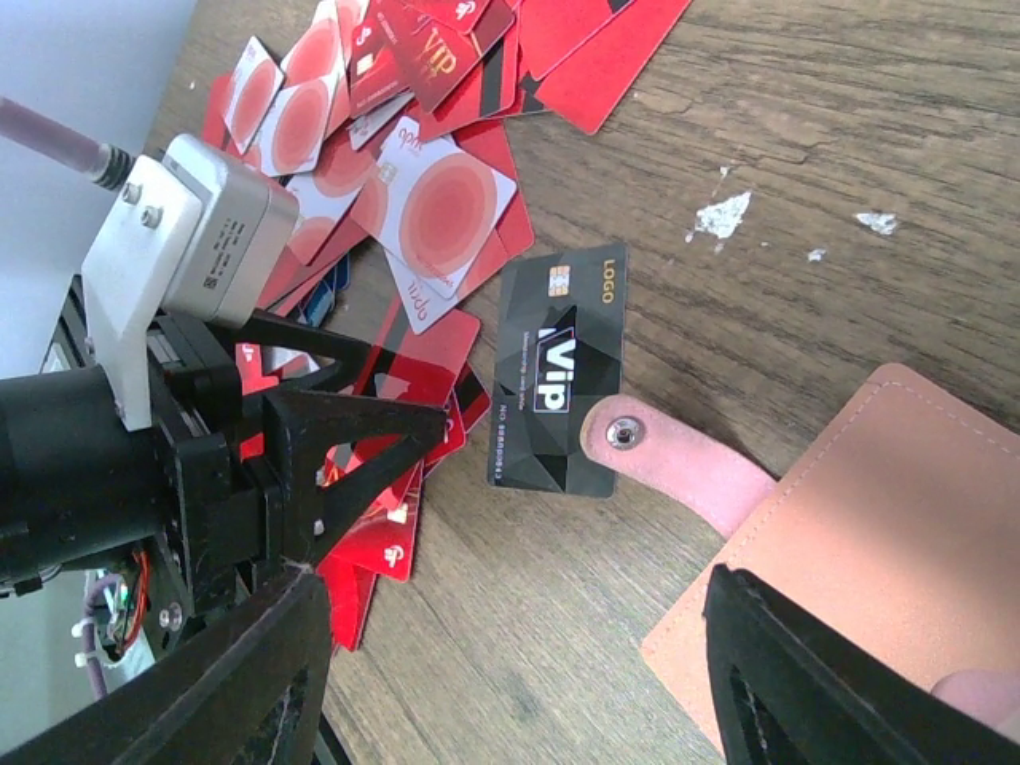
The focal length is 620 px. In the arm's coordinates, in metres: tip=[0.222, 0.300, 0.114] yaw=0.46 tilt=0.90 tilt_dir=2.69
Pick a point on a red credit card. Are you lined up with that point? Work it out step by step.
Red credit card: at (437, 56)
Where the gripper would land, going straight down: (741, 572)
Offset right in the picture ~ -0.109 m
Offset up in the picture ~ 0.216 m
Picture right, in the arm's axes = (cos(yaw), sin(yaw)) = (cos(0.46), sin(0.46)) = (0.896, 0.444)
Picture up, in the arm's axes = (-sin(yaw), cos(yaw)) = (-0.444, 0.896)
Move = offset right * picture right + offset up * picture up = -0.109 * (0.896, 0.444) + 0.216 * (-0.444, 0.896) = (-0.194, 0.145) m
New position = tip + move = (0.222, 0.300) + (-0.194, 0.145) = (0.028, 0.445) m
Distance to move = sqrt((-0.194)**2 + 0.145**2) = 0.242 m
Lined up (within 0.02 m)? 0.242 >= 0.02, so no
